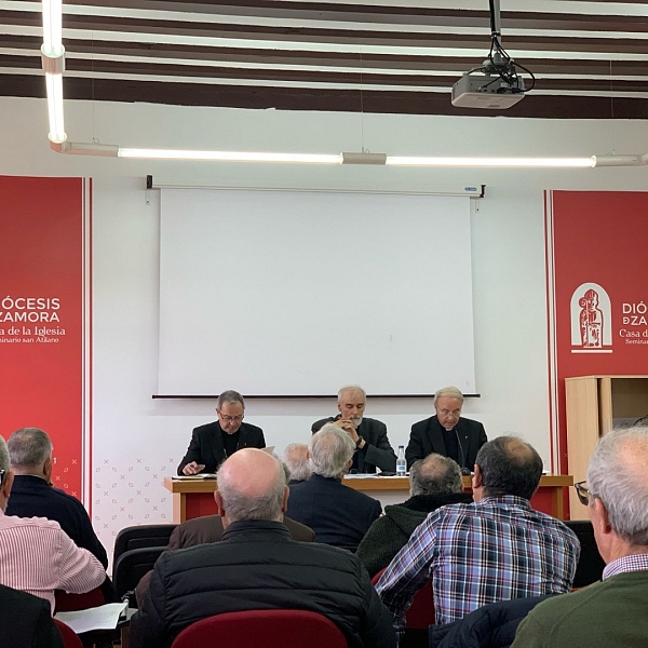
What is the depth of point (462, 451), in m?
6.605
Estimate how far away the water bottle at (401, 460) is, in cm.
634.4
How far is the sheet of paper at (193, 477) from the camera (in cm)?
569.5
